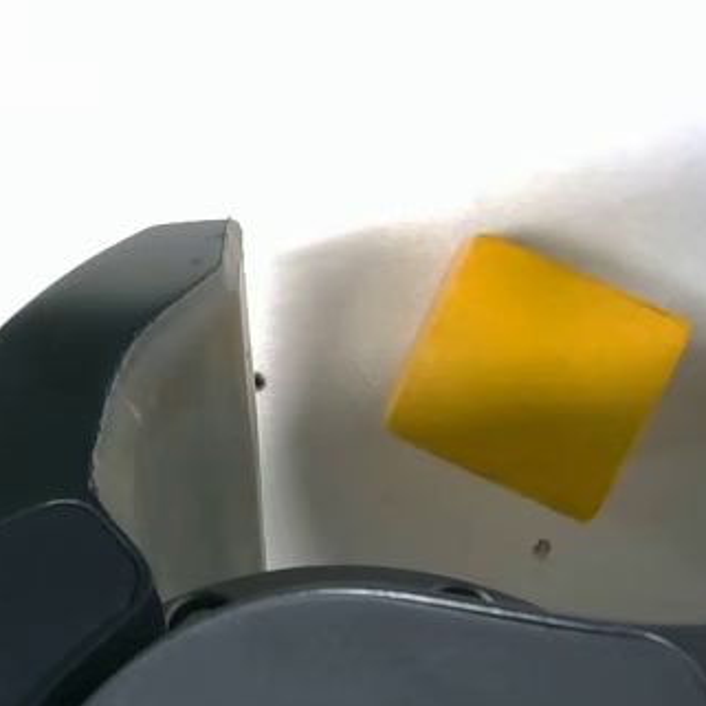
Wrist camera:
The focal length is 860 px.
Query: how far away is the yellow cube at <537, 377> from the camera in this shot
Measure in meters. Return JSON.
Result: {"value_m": 0.162}
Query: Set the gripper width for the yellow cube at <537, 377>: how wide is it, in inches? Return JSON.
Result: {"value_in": 1.7}
